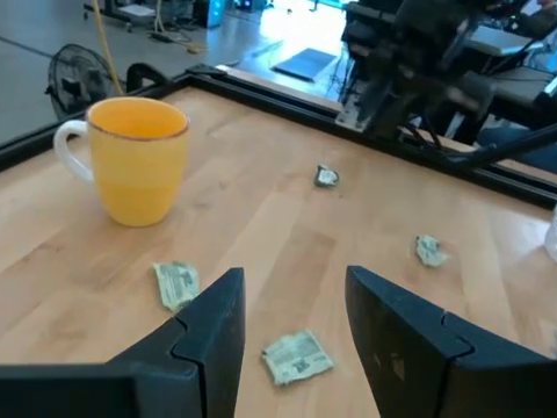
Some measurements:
1. Which is the more faraway one, the spot at pixel <479, 322> or the spot at pixel <116, 143>?
I think the spot at pixel <479, 322>.
2. The spot at pixel <154, 283> to the spot at pixel <360, 207>, how far? Round it.
Best guess: 28 centimetres.
3. What's the distance from my viewpoint to the spot at pixel <360, 207>? Round it.
49 centimetres.
4. Work out how far the spot at pixel <519, 138> is from the spot at pixel <116, 143>. Round it.
Best guess: 57 centimetres.
